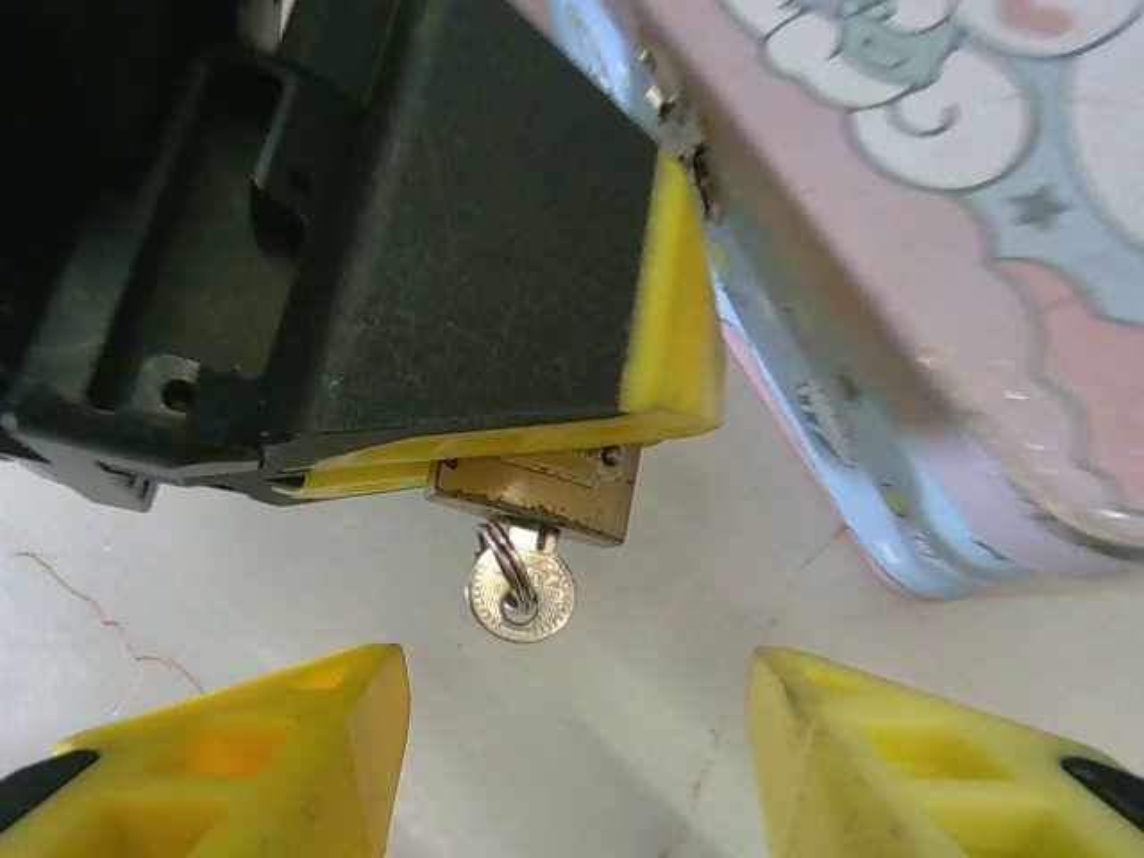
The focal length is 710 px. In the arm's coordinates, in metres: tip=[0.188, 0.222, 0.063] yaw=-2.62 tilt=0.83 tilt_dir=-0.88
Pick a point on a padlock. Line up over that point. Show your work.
Padlock: pixel (537, 499)
Spot straight below the gripper: (622, 681)
Offset right in the picture ≈ -0.005 m
Offset up in the picture ≈ 0.025 m
Picture right, in the arm's axes = (cos(yaw), sin(yaw)) = (cos(-2.62), sin(-2.62)) = (-0.867, -0.498)
Picture up, in the arm's axes = (-sin(yaw), cos(yaw)) = (0.498, -0.867)
Move = offset right × picture right + offset up × picture up = -0.005 × (-0.867, -0.498) + 0.025 × (0.498, -0.867) = (0.017, -0.019) m
New position = tip + move = (0.188, 0.222) + (0.017, -0.019) = (0.205, 0.203) m
Distance to move = √(0.017² + (-0.019)²) = 0.025 m
Already lined up (within 0.02 m)? 0.025 ≥ 0.02, so no
